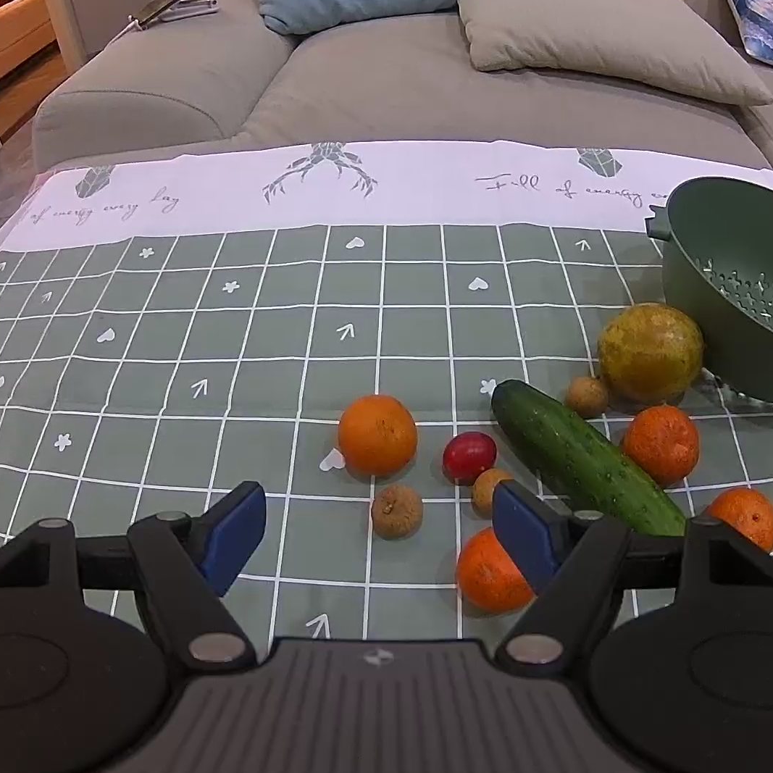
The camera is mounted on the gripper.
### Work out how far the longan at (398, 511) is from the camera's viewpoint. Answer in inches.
10.7 in

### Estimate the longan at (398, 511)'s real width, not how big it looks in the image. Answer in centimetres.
2.7 cm

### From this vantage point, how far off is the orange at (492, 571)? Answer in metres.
0.237 m

